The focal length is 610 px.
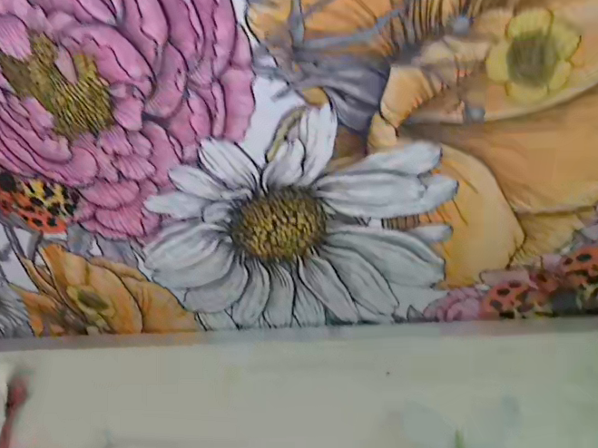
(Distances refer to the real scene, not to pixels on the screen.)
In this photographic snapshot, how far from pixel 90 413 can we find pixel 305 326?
267mm

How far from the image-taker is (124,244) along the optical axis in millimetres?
664

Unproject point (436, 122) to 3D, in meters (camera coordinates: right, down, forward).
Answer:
(0.104, -0.066, 0.504)

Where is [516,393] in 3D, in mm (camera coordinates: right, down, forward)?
(194, 147, 548)

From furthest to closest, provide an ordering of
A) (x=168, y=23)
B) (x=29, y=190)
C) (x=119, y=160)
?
(x=29, y=190) → (x=119, y=160) → (x=168, y=23)

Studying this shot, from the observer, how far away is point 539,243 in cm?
56.1

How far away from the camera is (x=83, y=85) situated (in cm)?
53.9

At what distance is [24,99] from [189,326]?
0.307m

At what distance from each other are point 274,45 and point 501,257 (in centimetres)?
27.1

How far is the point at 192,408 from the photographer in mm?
631

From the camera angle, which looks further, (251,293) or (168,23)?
(251,293)

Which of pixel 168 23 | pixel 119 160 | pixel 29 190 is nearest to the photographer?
pixel 168 23

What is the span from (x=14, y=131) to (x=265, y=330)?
326 mm

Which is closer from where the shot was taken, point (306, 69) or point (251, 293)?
point (306, 69)

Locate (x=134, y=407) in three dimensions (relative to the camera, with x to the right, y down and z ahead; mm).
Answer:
(-188, 197, 654)

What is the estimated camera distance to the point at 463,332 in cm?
61.8

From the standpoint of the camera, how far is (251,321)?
0.712m

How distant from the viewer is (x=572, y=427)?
51.2cm

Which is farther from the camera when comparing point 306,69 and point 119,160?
point 119,160

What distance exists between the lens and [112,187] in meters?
0.610

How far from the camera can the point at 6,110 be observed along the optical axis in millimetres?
571

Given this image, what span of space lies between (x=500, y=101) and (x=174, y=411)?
0.420 meters

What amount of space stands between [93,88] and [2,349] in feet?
1.490
